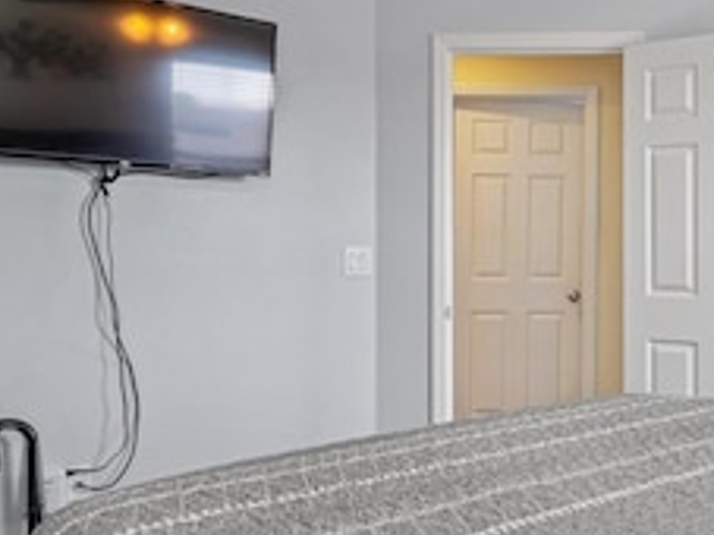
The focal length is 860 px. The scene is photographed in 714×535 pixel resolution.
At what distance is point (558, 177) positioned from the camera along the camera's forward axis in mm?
4793

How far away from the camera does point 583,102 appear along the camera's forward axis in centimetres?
467

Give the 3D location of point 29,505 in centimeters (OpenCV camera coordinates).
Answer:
(-89, 68, 283)

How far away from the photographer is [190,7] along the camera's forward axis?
3.12m

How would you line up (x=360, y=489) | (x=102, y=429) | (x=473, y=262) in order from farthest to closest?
(x=473, y=262)
(x=102, y=429)
(x=360, y=489)

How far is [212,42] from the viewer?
10.3 feet

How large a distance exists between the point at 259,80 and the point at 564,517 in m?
2.39

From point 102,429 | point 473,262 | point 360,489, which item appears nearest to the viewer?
point 360,489

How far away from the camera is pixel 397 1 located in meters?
3.62

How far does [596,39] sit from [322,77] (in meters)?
1.12

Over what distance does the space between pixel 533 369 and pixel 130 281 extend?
244cm

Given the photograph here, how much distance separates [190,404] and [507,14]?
6.37ft

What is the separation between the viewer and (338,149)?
3602 millimetres

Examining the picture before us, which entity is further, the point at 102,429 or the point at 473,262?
the point at 473,262

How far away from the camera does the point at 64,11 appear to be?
9.51 feet

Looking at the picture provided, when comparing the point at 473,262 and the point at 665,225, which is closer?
the point at 665,225

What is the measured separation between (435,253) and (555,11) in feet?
3.68

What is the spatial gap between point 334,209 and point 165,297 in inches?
29.2

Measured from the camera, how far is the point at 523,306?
16.0ft

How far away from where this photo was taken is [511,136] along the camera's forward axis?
4889mm

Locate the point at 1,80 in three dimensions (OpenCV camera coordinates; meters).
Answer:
(-0.98, -0.55, 2.83)

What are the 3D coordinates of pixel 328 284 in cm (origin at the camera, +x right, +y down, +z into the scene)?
(-8, 6, 361)
